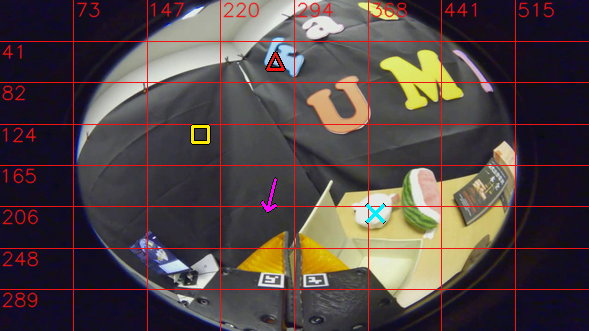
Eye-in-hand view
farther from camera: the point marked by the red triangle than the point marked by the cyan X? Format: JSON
{"estimate": true}

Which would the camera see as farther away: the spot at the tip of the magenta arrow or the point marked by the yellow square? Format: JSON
{"estimate": "spot at the tip of the magenta arrow"}

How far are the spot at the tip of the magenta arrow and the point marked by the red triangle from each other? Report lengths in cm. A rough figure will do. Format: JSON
{"estimate_cm": 115}

